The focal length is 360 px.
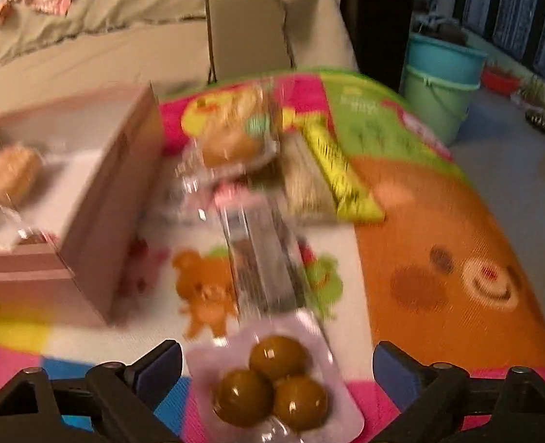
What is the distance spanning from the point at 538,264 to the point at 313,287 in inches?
44.13

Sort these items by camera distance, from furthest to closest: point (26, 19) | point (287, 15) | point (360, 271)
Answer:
point (26, 19) > point (287, 15) > point (360, 271)

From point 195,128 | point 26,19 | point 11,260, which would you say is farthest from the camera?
point 26,19

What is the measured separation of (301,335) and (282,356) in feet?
0.090

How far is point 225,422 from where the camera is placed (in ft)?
0.503

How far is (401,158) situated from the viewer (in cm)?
31.6

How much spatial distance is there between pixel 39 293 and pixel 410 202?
26.3 cm

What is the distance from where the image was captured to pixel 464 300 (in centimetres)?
20.5

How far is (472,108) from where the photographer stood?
69.21 inches

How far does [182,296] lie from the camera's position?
0.211 meters

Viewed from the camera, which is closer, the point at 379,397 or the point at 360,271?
the point at 379,397

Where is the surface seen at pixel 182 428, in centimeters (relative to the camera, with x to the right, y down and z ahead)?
(-4.5, 10.0, 15.2)

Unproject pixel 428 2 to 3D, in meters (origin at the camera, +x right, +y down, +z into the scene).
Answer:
(1.597, -2.346, 3.034)

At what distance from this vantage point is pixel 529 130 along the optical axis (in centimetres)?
166.7

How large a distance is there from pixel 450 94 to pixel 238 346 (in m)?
1.362

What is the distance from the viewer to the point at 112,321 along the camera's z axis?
197 millimetres

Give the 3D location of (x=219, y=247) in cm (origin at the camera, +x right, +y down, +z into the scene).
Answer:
(-3.5, 1.7, 24.0)

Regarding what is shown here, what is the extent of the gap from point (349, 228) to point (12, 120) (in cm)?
34.0

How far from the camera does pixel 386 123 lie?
36.6cm

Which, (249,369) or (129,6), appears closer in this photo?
(249,369)

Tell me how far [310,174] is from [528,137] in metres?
1.979

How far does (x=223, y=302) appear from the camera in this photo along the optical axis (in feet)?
0.683

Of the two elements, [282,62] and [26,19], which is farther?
[26,19]
